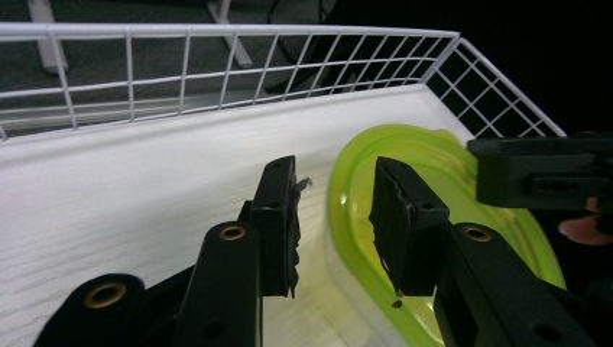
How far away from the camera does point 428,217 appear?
0.072 metres

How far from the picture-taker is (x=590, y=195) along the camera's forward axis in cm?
15.1

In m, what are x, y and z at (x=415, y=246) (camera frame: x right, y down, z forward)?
(0.026, 0.017, 0.074)

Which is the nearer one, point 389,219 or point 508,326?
point 508,326

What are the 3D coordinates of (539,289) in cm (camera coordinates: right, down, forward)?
(4.0, 2.0, 5.3)

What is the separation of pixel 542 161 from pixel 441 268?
0.121 metres

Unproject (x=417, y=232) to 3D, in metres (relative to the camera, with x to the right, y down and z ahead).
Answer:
(0.026, 0.014, 0.073)

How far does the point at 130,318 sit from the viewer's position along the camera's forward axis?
0.051 meters

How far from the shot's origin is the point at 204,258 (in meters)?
0.063

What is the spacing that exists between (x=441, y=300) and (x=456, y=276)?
1.2 centimetres

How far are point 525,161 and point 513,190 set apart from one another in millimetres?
17

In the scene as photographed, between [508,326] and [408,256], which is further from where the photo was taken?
[408,256]

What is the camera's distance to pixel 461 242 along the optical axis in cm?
6.6

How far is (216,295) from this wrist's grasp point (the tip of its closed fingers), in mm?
67

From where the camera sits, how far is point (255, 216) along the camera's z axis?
0.076 metres

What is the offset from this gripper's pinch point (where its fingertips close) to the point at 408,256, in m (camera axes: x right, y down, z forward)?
(0.015, 0.013, -0.038)

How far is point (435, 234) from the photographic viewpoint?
7.3 centimetres

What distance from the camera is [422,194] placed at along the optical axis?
0.258 feet

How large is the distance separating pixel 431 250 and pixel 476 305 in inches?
0.82

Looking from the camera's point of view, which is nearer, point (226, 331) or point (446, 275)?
point (226, 331)

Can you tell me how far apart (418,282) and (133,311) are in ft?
0.205

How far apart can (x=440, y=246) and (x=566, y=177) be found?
0.122 metres

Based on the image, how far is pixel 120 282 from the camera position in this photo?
0.192 feet

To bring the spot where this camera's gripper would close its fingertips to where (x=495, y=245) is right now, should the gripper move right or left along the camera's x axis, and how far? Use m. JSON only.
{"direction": "right", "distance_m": 0.029}
